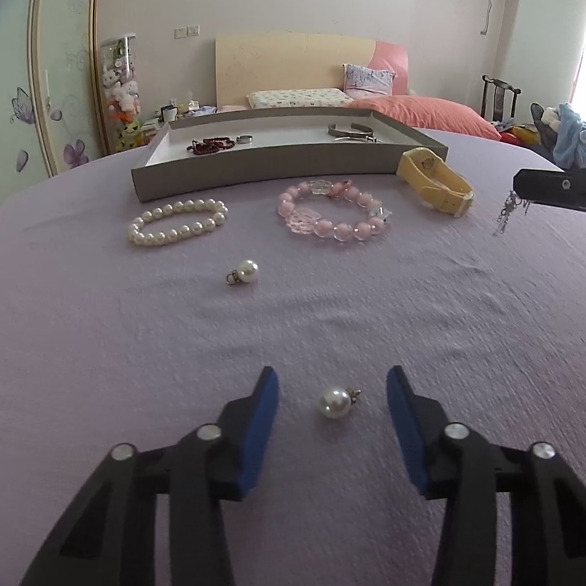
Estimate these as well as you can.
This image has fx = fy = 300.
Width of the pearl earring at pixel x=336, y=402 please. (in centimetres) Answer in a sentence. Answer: I'd say 1.3 cm.
